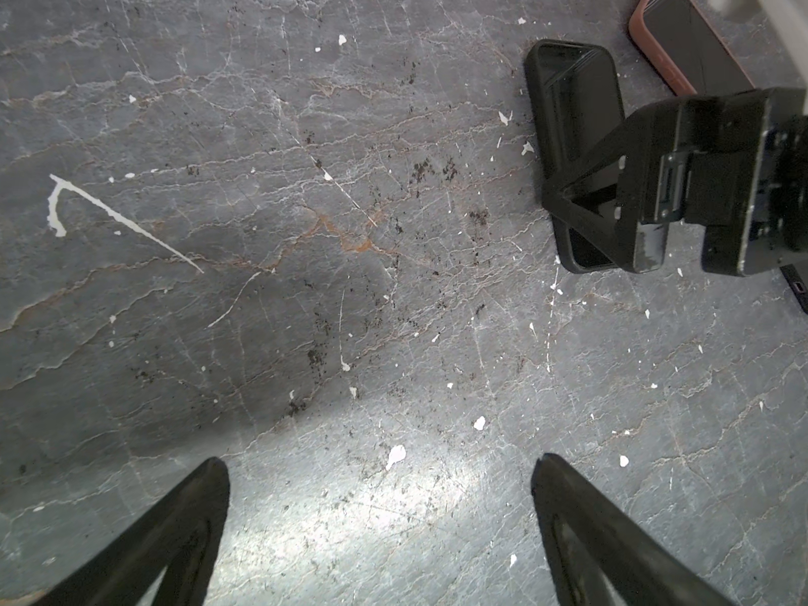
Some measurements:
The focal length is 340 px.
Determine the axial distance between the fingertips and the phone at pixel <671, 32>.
Approximately 28 cm.
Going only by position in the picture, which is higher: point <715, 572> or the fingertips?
The fingertips are higher in the picture.
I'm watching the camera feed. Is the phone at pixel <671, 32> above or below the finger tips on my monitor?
In the picture, the phone at pixel <671, 32> is above the finger tips.
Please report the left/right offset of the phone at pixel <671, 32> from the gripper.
It's 24 cm right.
